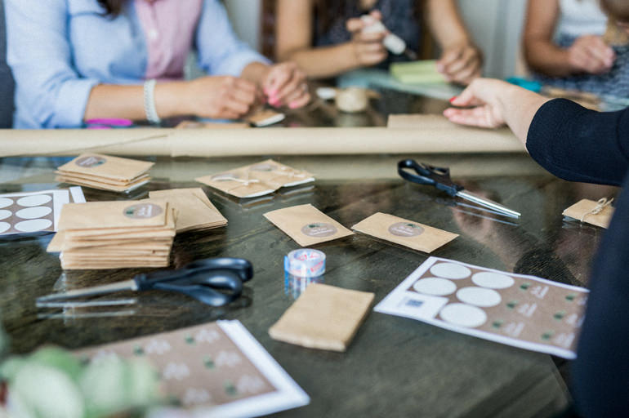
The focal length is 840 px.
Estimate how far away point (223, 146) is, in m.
1.175
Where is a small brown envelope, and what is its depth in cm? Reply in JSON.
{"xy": [404, 232], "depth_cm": 93.5}
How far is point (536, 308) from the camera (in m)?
0.792
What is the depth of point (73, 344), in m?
0.738
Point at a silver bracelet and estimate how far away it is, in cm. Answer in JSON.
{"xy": [150, 101], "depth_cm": 135.4}
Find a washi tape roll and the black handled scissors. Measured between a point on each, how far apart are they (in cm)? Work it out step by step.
Washi tape roll: at (305, 263), depth ≈ 84.1 cm
Black handled scissors: at (180, 281), depth ≈ 80.4 cm
Offset across the image ≈ 12.0 cm
Depth offset = 84.1 − 80.4 = 3.7 cm
Straight-line distance = √(offset across the image² + depth offset²) = √(12.0² + 3.7²) = 12.6 cm
